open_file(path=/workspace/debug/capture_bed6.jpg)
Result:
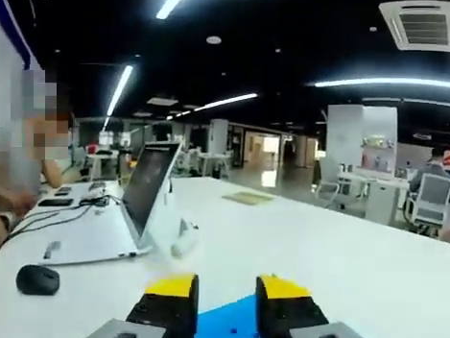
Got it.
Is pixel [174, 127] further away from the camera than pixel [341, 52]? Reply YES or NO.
YES.

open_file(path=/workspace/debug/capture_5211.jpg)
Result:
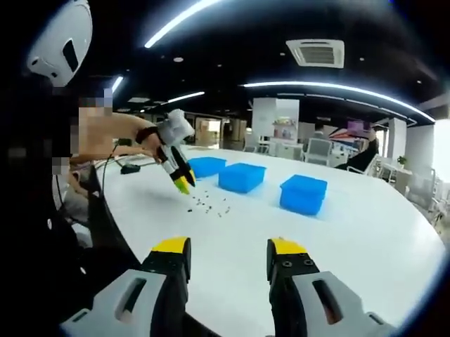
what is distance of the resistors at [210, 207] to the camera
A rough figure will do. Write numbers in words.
Thirty-five centimetres.

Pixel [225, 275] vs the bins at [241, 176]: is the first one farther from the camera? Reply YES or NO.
NO.

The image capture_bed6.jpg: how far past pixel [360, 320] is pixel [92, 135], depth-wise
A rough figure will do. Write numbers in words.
Four hundred forty centimetres.

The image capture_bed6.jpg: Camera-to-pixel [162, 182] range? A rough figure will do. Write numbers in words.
Forty centimetres.

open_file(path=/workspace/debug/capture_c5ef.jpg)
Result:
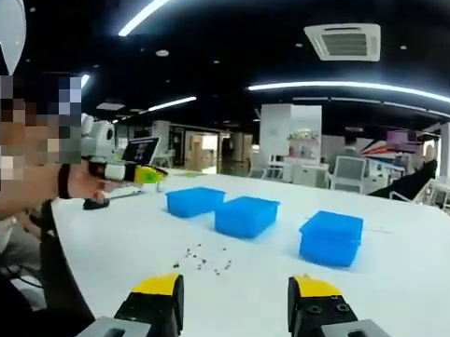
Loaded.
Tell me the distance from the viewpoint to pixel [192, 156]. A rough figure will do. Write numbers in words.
Four hundred seventy-five centimetres.

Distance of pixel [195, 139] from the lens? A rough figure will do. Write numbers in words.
Four hundred seventy-three centimetres.

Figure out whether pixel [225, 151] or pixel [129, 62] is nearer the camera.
Pixel [129, 62].

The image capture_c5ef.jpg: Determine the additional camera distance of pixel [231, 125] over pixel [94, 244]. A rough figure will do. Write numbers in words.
Four hundred twenty-eight centimetres.

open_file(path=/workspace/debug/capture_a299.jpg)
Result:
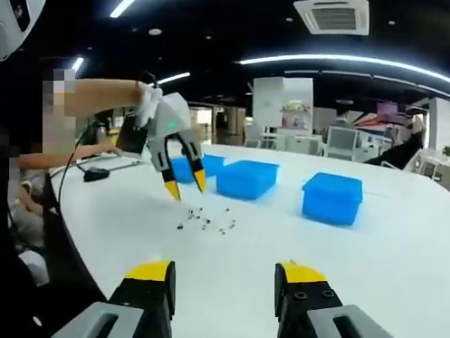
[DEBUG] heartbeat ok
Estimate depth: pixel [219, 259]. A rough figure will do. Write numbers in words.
Twenty-two centimetres.

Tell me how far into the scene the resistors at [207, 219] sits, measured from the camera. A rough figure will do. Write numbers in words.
Thirty-three centimetres.

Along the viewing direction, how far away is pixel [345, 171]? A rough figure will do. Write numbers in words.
Seventy-one centimetres.

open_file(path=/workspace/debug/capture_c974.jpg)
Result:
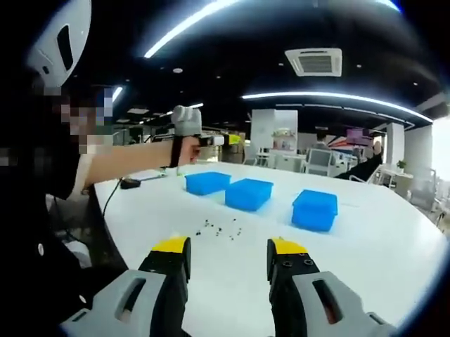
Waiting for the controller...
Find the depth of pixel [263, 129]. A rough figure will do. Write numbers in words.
Four hundred forty-two centimetres.

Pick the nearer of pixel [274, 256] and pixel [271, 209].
Pixel [274, 256].

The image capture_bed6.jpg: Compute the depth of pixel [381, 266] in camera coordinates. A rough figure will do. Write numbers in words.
Thirty-three centimetres.

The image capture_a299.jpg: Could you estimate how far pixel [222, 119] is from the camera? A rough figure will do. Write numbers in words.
Four hundred forty-six centimetres.

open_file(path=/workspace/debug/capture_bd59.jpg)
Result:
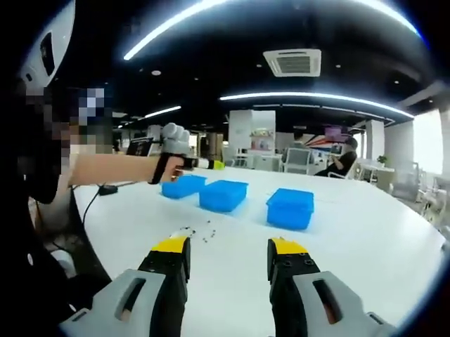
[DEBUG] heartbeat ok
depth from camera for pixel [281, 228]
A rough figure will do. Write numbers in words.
Thirty-two centimetres.

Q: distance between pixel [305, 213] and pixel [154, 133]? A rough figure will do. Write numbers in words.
Five hundred eight centimetres.

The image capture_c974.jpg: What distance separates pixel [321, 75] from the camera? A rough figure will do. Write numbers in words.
One hundred eighty-nine centimetres.

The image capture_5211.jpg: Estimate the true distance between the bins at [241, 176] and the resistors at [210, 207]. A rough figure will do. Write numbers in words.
Fourteen centimetres.

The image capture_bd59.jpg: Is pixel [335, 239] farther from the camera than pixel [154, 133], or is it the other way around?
Pixel [154, 133].

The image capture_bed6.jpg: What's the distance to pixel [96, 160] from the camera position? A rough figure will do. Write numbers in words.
Four hundred forty-two centimetres.

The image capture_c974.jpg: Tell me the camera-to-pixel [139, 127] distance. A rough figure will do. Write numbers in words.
Four hundred thirty-three centimetres.

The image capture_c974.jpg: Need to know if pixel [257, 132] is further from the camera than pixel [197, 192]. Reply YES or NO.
YES.

